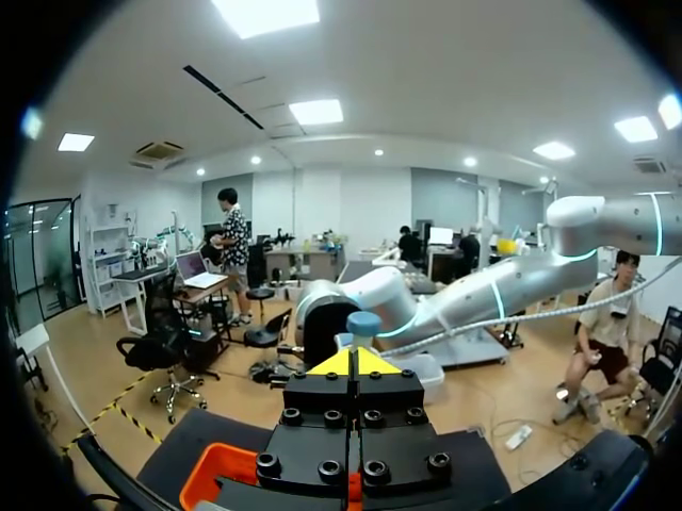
- Would you say the surface at (497, 330) or the surface at (361, 168) is farther from the camera?
- The surface at (361, 168), I'd say.
- Can you see whether the surface at (411, 174) or the surface at (189, 118) is farther from the camera?
- My answer is the surface at (411, 174).
- In this photo, does the surface at (447, 380) lie less than 0.66 m from the point the shot was taken from?
- No.
